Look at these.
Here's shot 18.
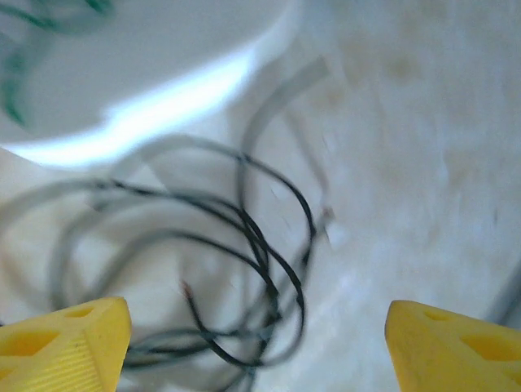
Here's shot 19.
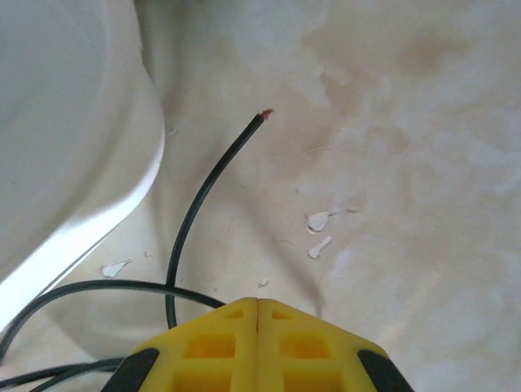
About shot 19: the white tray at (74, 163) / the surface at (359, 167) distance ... 9.9 centimetres.
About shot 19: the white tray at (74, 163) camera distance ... 6.4 centimetres.
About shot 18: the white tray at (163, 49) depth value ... 18.3 centimetres.
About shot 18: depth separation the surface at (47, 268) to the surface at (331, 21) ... 6.9 centimetres.
